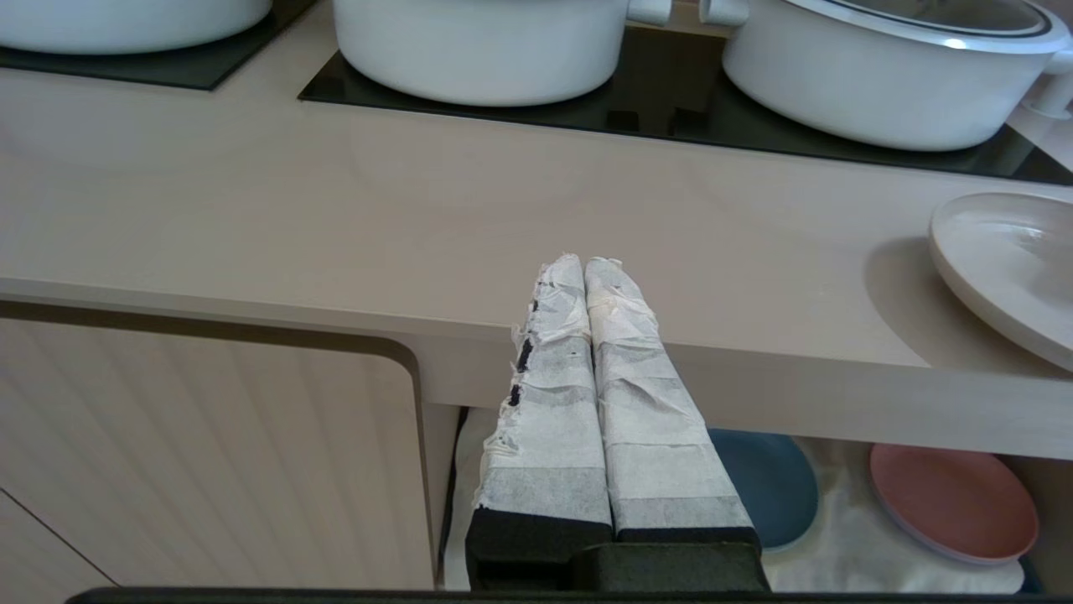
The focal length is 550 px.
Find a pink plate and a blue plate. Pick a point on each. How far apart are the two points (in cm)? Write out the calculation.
Pink plate: at (951, 500), depth ~ 74.3 cm
Blue plate: at (775, 486), depth ~ 74.3 cm
Gap in the image plane ~ 24.4 cm
Depth gap = 74.3 - 74.3 = 0.0 cm
Distance = sqrt(gap in the image plane**2 + depth gap**2) = sqrt(24.4**2 + 0.0**2) = 24.4 cm
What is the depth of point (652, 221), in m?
0.435
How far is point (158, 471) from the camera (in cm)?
47.6
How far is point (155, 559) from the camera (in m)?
0.615
